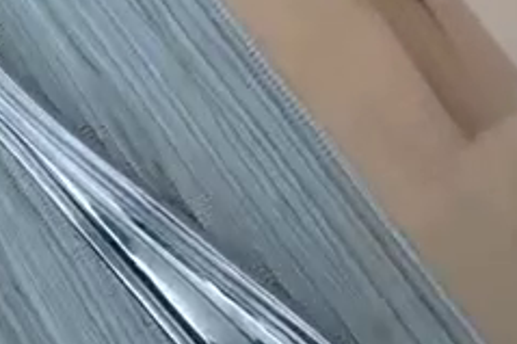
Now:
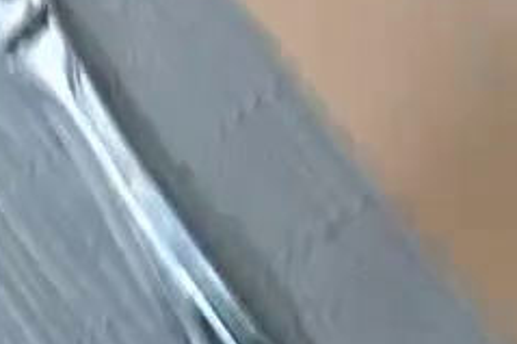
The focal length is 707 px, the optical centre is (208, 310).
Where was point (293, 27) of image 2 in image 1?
out of view
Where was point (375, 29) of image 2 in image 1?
out of view
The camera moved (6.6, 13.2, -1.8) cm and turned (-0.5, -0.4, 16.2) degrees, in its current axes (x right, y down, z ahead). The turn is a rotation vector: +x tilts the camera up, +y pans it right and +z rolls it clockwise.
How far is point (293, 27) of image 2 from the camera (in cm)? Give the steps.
Same point in image 1: out of view, so can't triangulate
Estimated depth ~ 11.8 cm
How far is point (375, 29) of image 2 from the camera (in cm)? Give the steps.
Same point in image 1: out of view, so can't triangulate
Estimated depth ~ 11.3 cm
